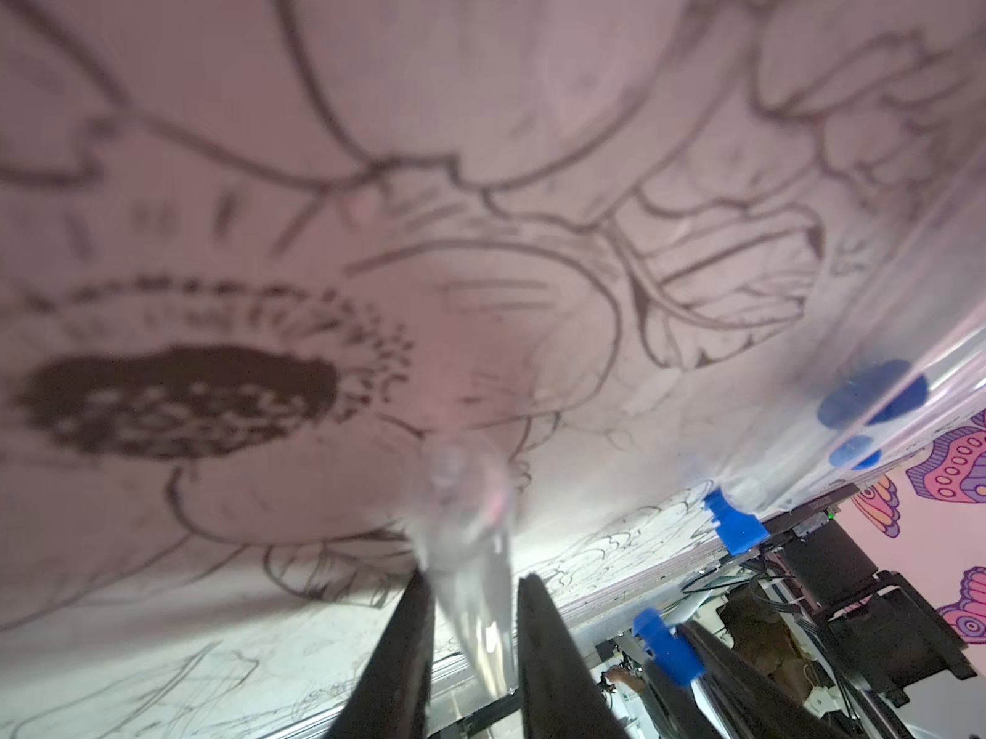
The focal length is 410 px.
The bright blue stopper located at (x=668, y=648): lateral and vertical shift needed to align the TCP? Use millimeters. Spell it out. Right fifty-eight millimetres, then down forty-three millimetres.
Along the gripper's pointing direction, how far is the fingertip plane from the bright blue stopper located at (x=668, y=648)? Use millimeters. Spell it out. Fourteen millimetres.
